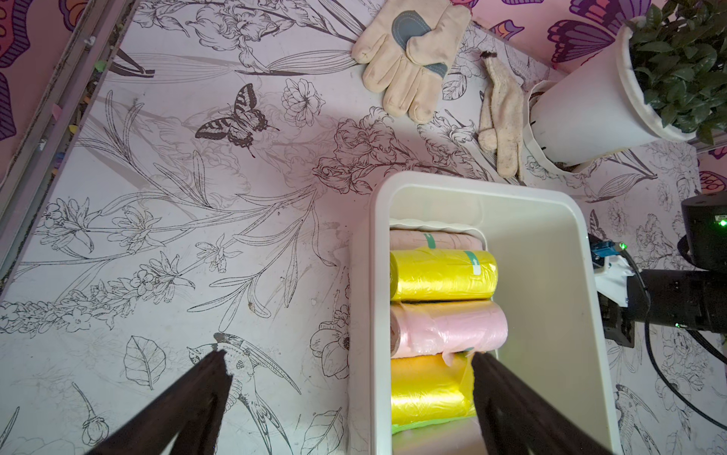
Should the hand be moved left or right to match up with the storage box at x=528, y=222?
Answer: Right!
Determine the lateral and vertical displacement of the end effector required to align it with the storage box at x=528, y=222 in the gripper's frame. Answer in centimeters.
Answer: Go 18.5 centimeters right and 3.1 centimeters down.
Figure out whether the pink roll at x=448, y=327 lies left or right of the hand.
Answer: Should be right.
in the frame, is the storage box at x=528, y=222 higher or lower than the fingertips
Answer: The storage box at x=528, y=222 is higher in the frame.
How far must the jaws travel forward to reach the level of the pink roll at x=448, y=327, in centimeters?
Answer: Close to 10.9 centimeters.
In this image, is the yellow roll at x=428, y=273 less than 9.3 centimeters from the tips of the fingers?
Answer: No.
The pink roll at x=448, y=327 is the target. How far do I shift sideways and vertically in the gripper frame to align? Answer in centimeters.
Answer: The gripper should go 9.0 centimeters right and 10.2 centimeters down.
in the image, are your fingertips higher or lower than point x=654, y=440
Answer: In the image, the fingertips appear higher than point x=654, y=440.
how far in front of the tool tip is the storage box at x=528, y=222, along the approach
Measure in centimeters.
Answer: Around 17.5 centimeters forward.
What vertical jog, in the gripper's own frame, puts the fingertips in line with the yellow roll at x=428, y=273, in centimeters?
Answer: Shift 6.5 centimeters down.
